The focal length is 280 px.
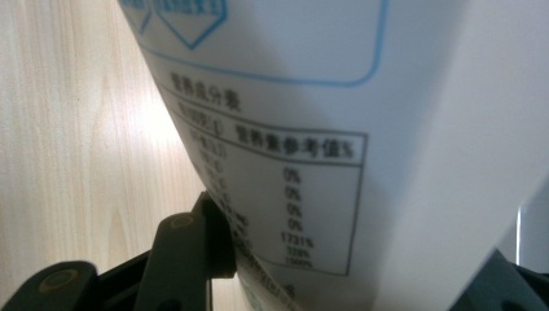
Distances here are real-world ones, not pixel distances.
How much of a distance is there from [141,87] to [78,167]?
8.7 cm

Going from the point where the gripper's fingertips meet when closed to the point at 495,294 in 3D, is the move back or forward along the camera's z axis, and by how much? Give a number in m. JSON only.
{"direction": "back", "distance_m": 0.056}

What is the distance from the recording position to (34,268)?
0.406ft

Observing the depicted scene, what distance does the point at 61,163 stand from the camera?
0.463 ft

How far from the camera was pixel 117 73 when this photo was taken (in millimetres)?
188

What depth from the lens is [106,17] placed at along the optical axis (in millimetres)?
182

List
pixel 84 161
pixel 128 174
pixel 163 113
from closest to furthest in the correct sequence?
pixel 84 161 < pixel 128 174 < pixel 163 113

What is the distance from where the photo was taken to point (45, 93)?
13.6 centimetres

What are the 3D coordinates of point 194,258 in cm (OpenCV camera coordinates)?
(-1.9, 2.4, 6.6)

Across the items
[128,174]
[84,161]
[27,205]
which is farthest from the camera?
[128,174]

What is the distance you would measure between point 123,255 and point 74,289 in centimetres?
13.7

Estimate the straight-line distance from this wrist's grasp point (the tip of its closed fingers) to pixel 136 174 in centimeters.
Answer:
13.8

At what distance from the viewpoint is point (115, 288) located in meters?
0.068

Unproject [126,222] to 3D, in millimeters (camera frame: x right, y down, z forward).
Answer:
(-98, 44, 185)

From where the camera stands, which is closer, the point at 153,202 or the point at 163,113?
the point at 153,202

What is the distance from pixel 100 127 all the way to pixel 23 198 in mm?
59

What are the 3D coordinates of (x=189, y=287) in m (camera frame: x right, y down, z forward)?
(-0.017, 0.027, 0.058)

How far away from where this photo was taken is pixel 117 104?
185 millimetres

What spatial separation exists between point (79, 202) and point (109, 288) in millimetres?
105

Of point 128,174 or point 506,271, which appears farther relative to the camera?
point 128,174

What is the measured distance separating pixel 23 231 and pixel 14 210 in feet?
0.033

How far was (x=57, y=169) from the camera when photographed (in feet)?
0.455

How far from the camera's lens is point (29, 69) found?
129 millimetres

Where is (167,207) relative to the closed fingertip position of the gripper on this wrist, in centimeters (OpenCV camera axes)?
(-9.9, 3.8, 12.5)

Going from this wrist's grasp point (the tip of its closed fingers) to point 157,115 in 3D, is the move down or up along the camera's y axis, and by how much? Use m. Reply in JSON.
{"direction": "up", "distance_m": 0.039}

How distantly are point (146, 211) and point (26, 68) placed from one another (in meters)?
0.116

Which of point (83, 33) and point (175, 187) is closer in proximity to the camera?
point (83, 33)
